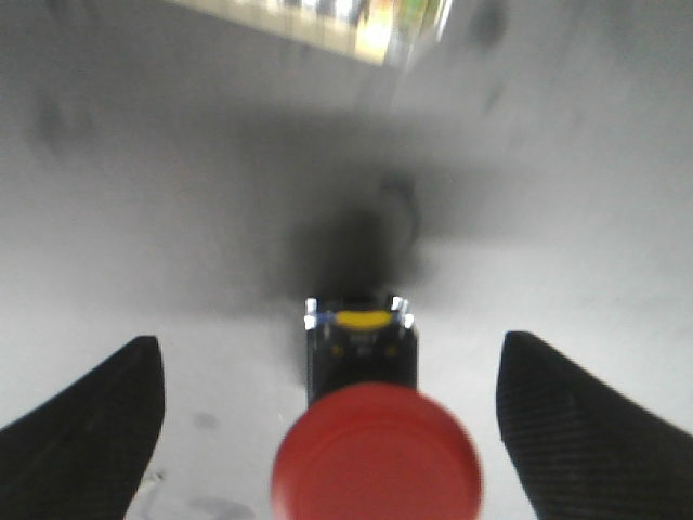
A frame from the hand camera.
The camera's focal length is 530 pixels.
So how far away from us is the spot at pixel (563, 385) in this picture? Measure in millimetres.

95 millimetres

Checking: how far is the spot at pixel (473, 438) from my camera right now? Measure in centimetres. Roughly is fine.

17 centimetres

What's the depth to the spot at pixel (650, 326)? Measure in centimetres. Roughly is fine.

17 centimetres

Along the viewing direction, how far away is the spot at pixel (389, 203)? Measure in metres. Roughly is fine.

0.16 metres

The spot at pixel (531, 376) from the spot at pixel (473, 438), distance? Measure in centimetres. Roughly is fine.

8 centimetres

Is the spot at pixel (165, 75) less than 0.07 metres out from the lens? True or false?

false

